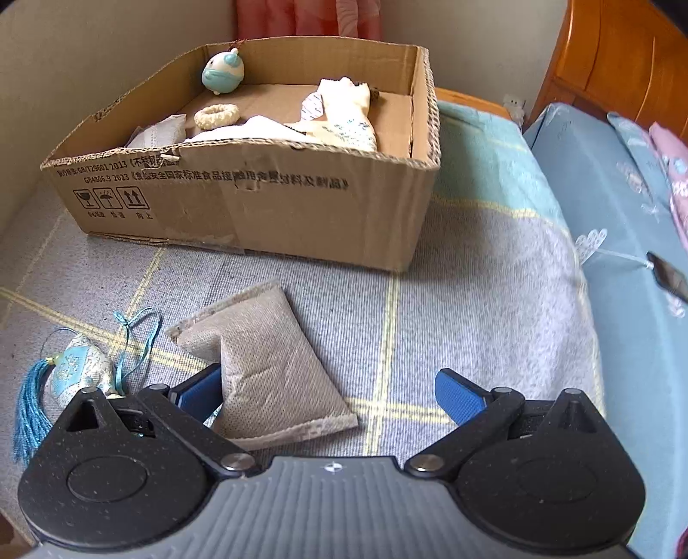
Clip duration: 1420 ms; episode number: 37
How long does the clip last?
The clip lasts 1420 ms.
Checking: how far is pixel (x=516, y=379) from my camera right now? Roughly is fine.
149 mm
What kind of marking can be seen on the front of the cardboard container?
It has dark printed text and a row of small square handling symbols.
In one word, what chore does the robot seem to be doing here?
Tidying
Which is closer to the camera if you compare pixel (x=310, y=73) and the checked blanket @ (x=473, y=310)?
the checked blanket @ (x=473, y=310)
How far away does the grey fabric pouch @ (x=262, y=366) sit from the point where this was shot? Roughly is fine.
126 mm
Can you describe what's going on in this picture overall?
A black gripper with blue pads is at a grey fabric pouch lying on a cloth with yellow lines. Behind it is an open cardboard box with a few small items inside, and a blue tasselled ornament lies to the left. A bed with light blue bedding and a wooden headboard is on the right.
